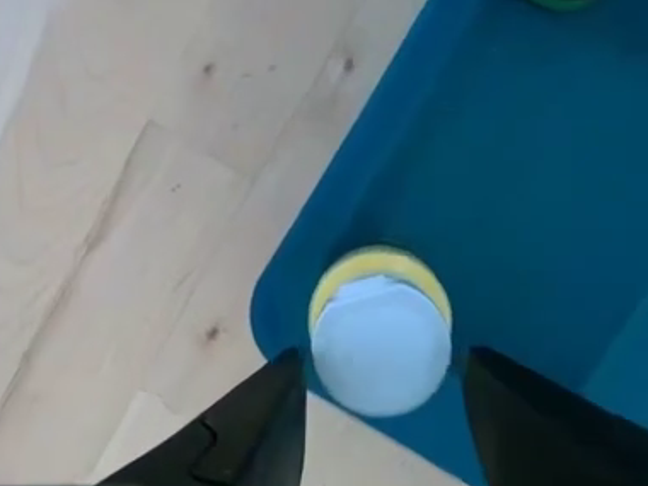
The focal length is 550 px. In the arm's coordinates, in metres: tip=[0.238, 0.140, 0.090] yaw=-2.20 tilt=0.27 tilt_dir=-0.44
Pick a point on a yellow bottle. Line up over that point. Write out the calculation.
Yellow bottle: at (379, 338)
Where the gripper would land: (381, 364)
Gap right in the image ≈ -0.001 m
Gap up in the image ≈ 0.008 m
Image right, in the arm's axes = (cos(yaw), sin(yaw)) = (cos(-2.20), sin(-2.20)) = (-0.589, -0.808)
Image up, in the arm's axes = (-sin(yaw), cos(yaw)) = (0.808, -0.589)
Move = gap right × image right + gap up × image up = -0.001 × (-0.589, -0.808) + 0.008 × (0.808, -0.589) = (0.007, -0.004) m
Target = tip + move = (0.238, 0.140) + (0.007, -0.004) = (0.245, 0.136) m
Distance to move = √(0.007² + (-0.004)²) = 0.008 m
Lined up before the move (within 0.02 m)? 0.008 < 0.02, so yes
